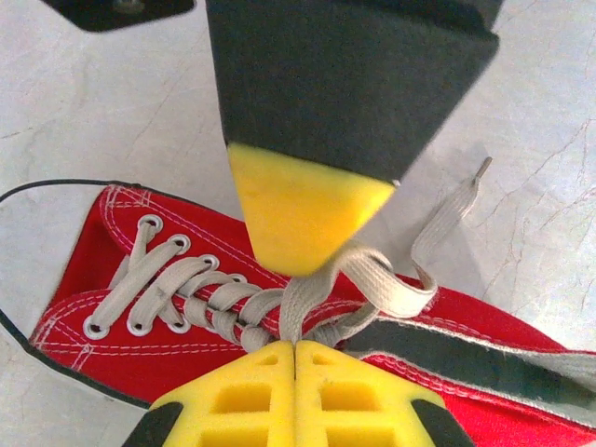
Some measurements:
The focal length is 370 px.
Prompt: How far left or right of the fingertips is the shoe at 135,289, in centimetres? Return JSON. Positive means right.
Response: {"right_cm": -6.0}

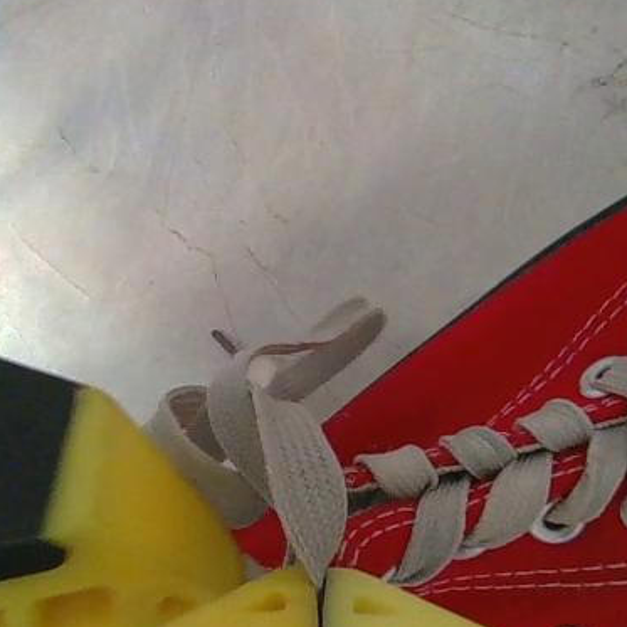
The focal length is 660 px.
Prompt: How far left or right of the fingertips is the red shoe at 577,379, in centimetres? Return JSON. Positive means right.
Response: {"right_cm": 4.9}

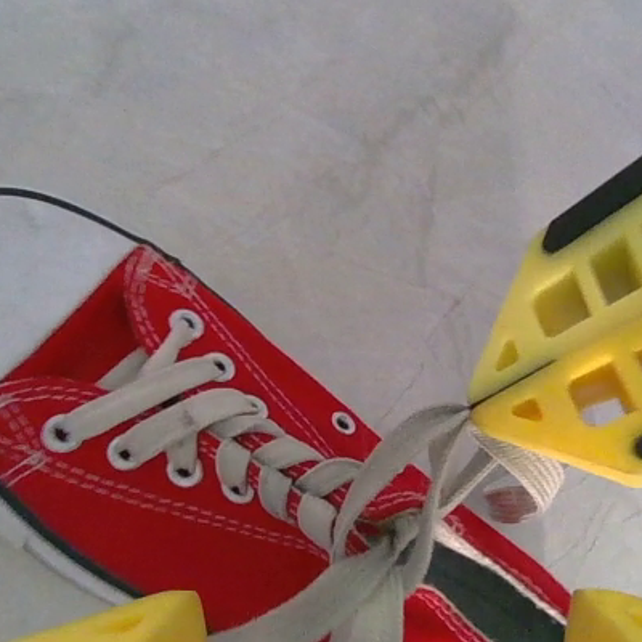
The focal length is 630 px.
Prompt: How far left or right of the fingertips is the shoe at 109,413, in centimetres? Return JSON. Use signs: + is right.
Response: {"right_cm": -7.1}

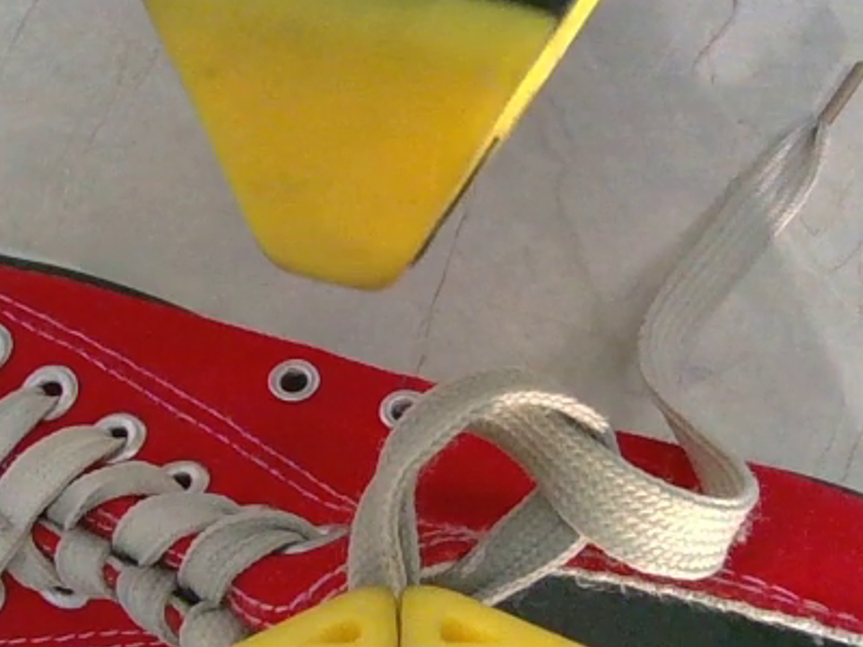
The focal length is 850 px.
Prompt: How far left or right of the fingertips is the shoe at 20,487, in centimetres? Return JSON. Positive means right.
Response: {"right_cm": -5.7}

